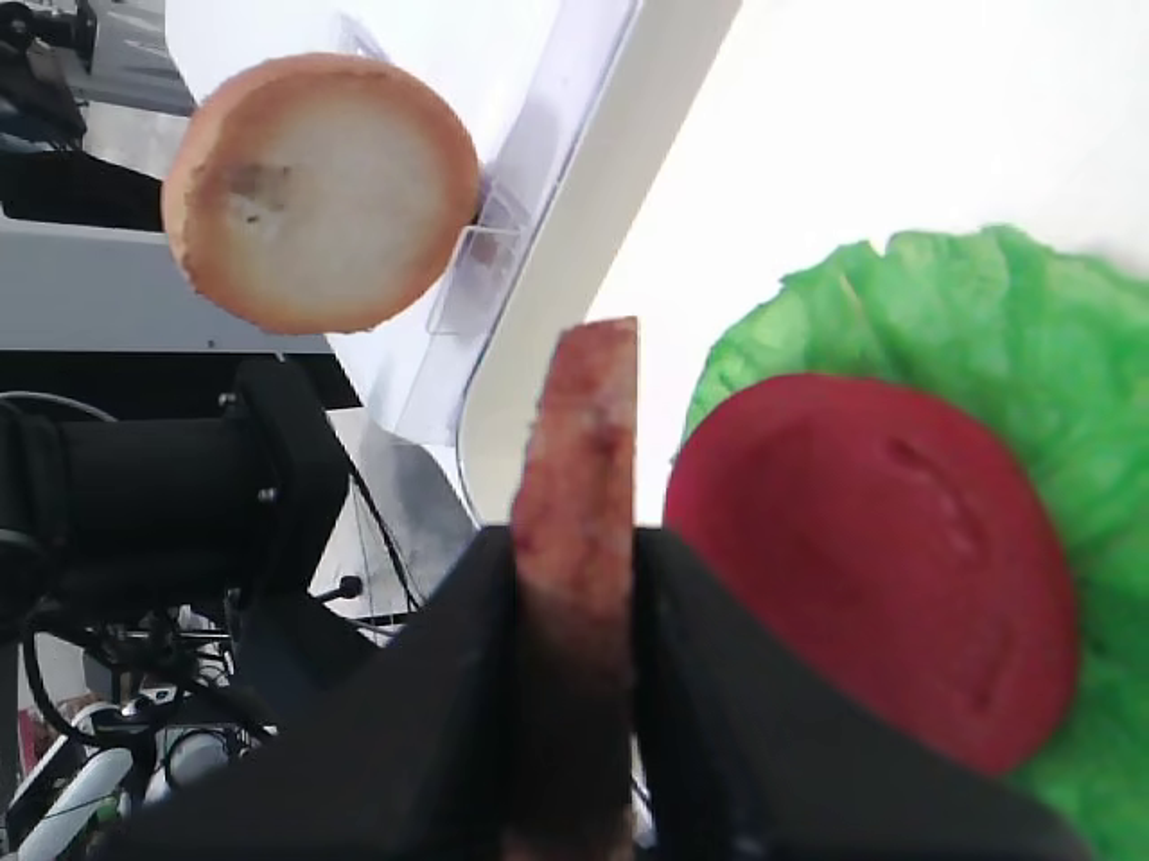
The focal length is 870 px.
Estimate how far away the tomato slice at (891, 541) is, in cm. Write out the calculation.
Real size ≈ 7.8 cm
Opposite edges: (722, 406), (1074, 687)
Apparent size = sqrt((1074 - 722)^2 + (687 - 406)^2) = 450 px
Distance = focal length * real size / apparent size = 870 * 7.8 / 450 = 15.1 cm
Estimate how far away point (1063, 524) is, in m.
0.14
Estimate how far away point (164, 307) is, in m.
0.91
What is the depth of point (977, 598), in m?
0.14
